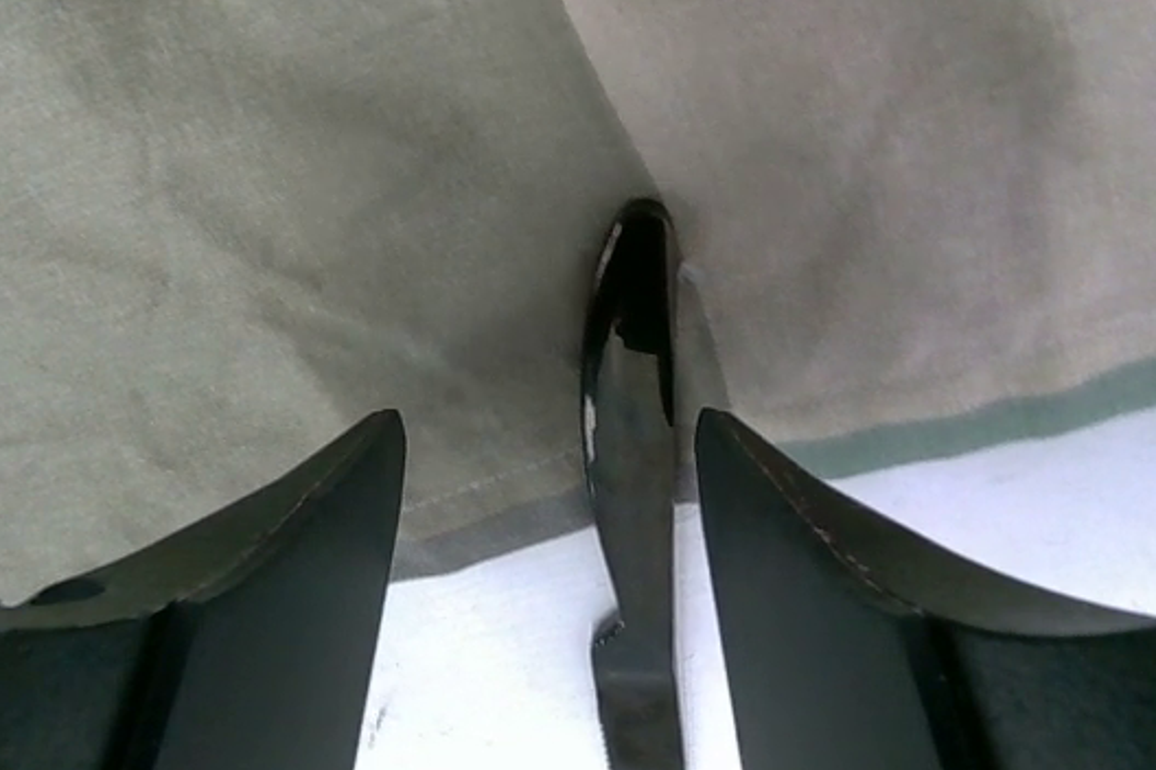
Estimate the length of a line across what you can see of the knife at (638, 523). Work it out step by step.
Real span ~ 1.5 cm
Opposite edges: (596, 524), (673, 523)
Span in the image = sqrt((673 - 596)**2 + (524 - 523)**2) = 77 px
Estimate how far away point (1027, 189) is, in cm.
13.2
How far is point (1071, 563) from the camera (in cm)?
17.3
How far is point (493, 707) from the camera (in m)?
0.21
